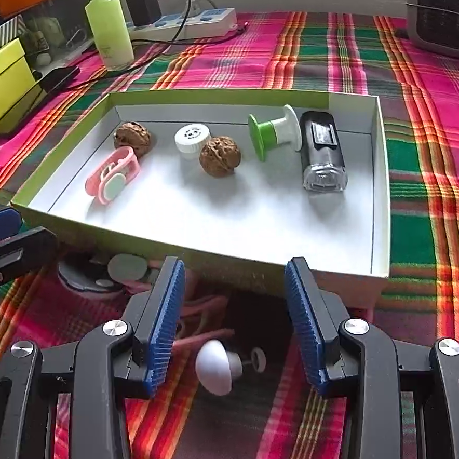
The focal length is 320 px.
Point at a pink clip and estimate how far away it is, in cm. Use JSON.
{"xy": [120, 167], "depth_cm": 22.6}
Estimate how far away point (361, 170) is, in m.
0.21
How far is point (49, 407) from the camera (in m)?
0.06
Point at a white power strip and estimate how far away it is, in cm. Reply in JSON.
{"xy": [212, 22], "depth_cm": 42.7}
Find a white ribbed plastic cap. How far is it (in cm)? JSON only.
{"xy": [192, 136], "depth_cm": 23.4}
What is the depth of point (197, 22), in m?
0.44
